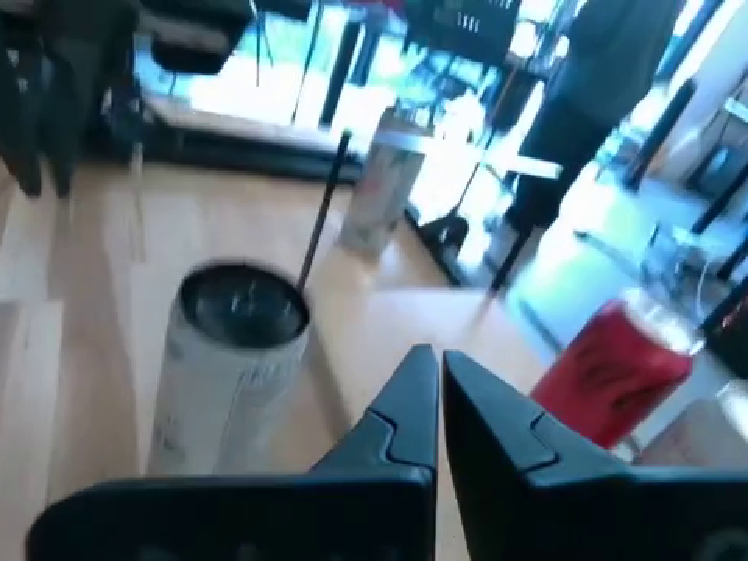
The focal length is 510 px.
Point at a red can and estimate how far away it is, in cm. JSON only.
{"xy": [619, 371], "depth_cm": 29.5}
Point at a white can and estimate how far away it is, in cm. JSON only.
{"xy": [737, 430], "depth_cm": 24.9}
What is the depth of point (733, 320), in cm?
259.3
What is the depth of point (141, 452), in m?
0.302
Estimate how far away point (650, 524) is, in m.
0.036
